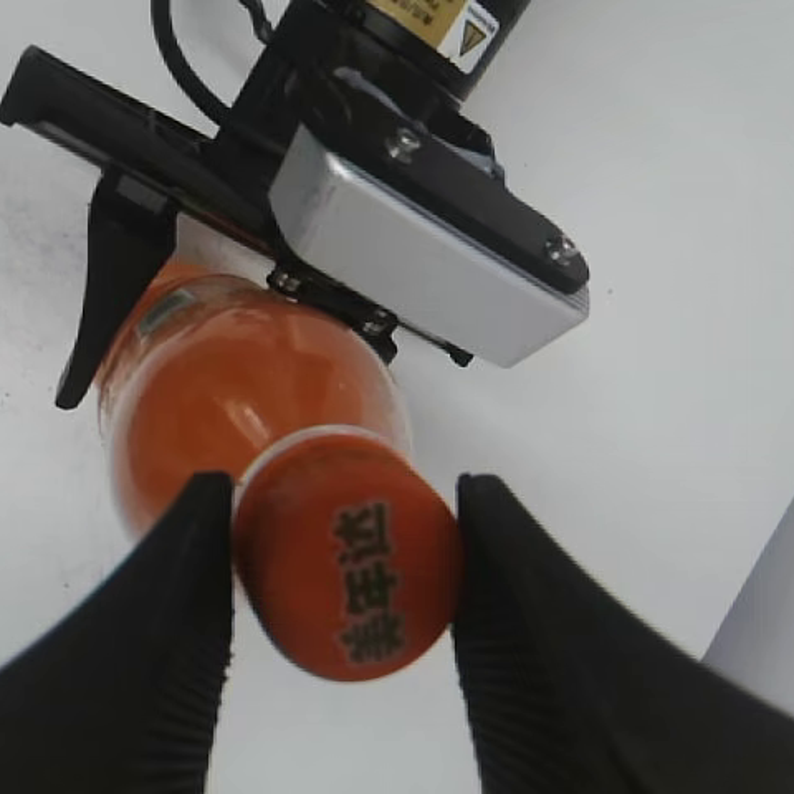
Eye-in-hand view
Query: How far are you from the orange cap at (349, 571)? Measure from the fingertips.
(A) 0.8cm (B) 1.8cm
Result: (B) 1.8cm
